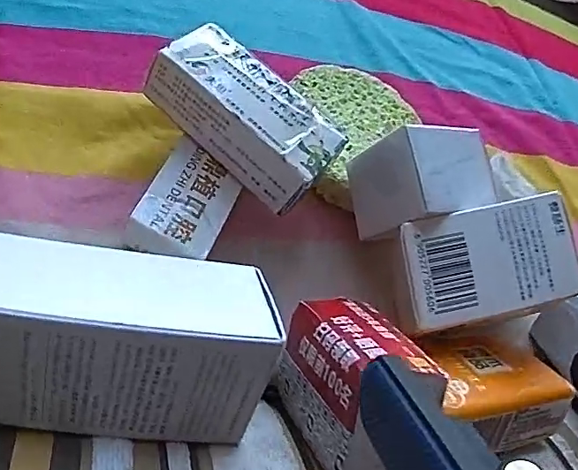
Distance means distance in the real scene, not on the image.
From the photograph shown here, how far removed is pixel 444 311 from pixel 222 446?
0.086m

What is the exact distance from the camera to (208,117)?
19.2 centimetres

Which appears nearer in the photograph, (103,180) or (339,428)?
(339,428)

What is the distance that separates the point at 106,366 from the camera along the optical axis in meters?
0.125

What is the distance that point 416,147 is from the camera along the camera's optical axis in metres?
0.190

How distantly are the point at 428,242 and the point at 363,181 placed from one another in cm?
3.9

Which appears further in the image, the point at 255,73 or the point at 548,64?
the point at 548,64

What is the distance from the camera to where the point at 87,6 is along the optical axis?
0.793 feet

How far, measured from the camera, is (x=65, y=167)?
19.3cm

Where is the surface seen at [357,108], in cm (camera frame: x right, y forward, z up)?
(3.4, 25.3, 5.9)

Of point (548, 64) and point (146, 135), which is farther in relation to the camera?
point (548, 64)

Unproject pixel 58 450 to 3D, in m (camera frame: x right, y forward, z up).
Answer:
(-0.058, 0.128, -0.059)

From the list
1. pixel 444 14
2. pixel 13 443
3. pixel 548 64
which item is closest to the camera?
pixel 13 443

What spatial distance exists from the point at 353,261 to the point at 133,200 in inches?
3.66

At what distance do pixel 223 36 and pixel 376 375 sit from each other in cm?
14.8

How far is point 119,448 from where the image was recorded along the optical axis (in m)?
0.136

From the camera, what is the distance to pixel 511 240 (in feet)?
0.613

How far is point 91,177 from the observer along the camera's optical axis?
196mm

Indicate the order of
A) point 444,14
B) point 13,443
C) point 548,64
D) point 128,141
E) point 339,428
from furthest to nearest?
point 548,64, point 444,14, point 128,141, point 339,428, point 13,443

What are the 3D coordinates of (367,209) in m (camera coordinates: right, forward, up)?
(0.031, 0.212, 0.009)

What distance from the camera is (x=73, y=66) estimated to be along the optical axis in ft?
0.715

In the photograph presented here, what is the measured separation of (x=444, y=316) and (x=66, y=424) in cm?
12.5

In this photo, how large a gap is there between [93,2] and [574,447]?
30.3 centimetres
